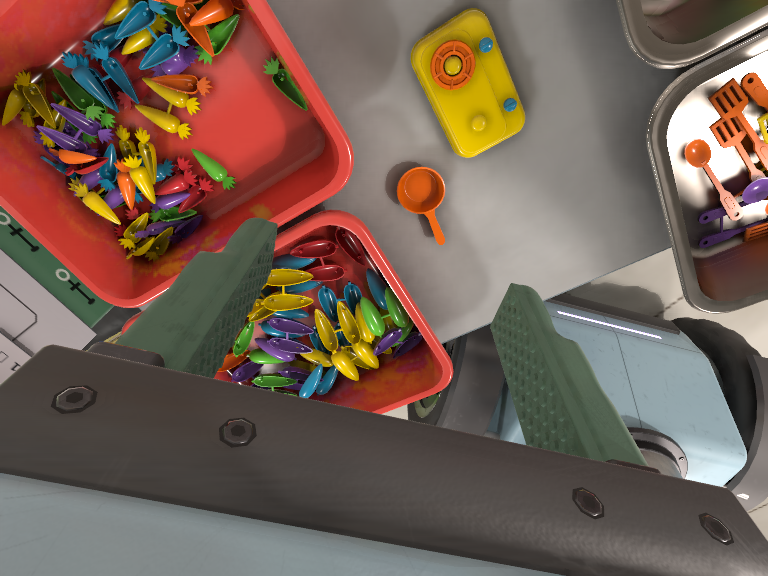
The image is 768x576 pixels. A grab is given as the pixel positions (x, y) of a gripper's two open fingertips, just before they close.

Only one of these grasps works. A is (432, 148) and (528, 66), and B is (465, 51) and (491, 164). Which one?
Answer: A

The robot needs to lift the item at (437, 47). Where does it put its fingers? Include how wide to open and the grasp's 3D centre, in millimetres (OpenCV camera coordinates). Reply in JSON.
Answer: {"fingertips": [[421, 116], [519, 58]], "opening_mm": 79, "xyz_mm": [63, -149, 322]}

